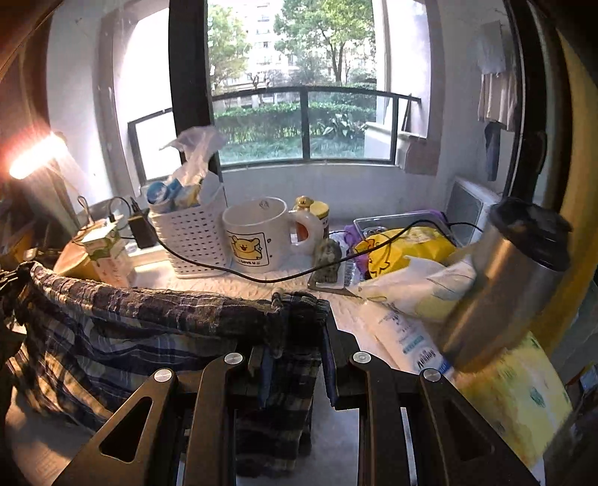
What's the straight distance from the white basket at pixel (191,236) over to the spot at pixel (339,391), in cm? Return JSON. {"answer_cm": 29.0}
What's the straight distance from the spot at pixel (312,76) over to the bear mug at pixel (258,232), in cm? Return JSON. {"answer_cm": 194.6}
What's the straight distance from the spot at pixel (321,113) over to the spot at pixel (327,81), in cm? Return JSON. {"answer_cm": 35.8}
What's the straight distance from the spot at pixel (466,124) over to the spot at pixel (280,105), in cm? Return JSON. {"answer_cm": 151.7}
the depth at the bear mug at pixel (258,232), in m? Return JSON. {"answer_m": 0.300}
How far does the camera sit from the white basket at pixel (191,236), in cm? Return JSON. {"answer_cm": 29.5}
